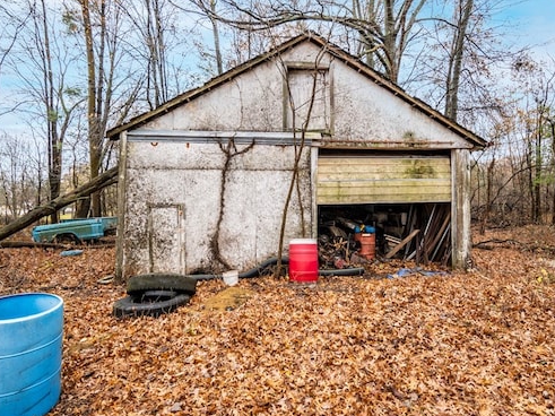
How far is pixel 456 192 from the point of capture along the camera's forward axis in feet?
28.6

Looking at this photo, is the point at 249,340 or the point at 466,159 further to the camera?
the point at 466,159

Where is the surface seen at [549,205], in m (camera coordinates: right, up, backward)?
(16.61, 0.18, -18.80)

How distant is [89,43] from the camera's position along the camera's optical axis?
15.7 metres

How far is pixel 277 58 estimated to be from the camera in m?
8.13

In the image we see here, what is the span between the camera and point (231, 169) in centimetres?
806

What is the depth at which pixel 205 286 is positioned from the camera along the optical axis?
296 inches

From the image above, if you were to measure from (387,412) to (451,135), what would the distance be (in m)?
7.57

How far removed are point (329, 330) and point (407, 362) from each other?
1.23 metres

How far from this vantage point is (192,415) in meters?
3.50

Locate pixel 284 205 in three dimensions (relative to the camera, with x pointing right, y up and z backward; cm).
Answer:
(19, 8, -831)

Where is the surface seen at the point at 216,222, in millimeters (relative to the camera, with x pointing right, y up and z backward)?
(-1487, -340, -8058)

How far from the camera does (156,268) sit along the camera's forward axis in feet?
25.8

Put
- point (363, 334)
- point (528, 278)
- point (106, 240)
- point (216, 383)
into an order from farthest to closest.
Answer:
point (106, 240)
point (528, 278)
point (363, 334)
point (216, 383)

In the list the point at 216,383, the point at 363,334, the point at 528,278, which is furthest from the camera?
the point at 528,278

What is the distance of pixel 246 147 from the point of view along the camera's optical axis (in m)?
8.09

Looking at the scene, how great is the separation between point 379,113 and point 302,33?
286 centimetres

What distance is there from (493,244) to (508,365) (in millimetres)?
10188

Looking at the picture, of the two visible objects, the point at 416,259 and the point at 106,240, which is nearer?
the point at 416,259

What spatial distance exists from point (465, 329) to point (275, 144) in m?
5.68

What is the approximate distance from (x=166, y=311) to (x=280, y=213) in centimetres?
356

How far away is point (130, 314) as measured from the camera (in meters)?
5.91

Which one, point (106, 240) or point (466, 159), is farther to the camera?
point (106, 240)
